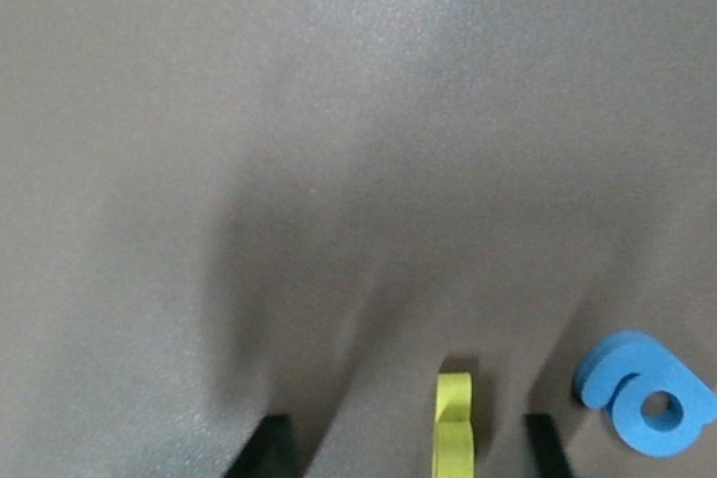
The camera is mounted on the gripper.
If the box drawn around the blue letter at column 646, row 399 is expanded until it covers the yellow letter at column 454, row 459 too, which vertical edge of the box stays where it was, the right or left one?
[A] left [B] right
[B]
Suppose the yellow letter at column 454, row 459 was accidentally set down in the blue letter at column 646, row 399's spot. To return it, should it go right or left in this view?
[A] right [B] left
[B]
